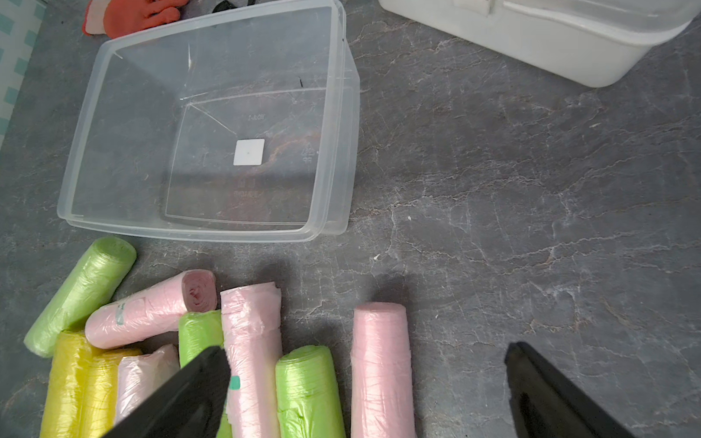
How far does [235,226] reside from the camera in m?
0.351

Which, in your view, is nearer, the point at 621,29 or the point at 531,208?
the point at 621,29

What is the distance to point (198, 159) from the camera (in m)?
0.387

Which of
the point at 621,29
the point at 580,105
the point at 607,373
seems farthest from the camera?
the point at 580,105

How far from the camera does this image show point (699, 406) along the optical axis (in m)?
0.196

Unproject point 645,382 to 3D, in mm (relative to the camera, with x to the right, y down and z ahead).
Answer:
(215, 111, 207)

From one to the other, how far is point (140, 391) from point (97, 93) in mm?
300

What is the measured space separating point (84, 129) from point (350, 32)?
1.021 feet

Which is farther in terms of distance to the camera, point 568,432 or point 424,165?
point 424,165

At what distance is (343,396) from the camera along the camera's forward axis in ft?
0.932

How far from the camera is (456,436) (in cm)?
24.5

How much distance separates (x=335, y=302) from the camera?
29.6cm

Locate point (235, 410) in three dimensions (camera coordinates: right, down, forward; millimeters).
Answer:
(-100, 156, 267)

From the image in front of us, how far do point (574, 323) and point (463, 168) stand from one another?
14.8 centimetres

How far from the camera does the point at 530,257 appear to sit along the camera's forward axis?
24.3cm

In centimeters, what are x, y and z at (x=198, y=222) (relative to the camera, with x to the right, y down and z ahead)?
(-18.9, 0.3, 37.2)

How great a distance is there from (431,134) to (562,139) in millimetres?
115

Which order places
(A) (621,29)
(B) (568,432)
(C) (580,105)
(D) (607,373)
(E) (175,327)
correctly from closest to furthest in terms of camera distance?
(B) (568,432), (A) (621,29), (D) (607,373), (C) (580,105), (E) (175,327)

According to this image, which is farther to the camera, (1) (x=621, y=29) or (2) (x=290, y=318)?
(2) (x=290, y=318)

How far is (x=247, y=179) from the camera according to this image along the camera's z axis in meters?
0.356

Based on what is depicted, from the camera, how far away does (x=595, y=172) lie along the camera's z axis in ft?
0.769

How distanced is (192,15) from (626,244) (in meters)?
0.594

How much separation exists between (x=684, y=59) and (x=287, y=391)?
0.422m
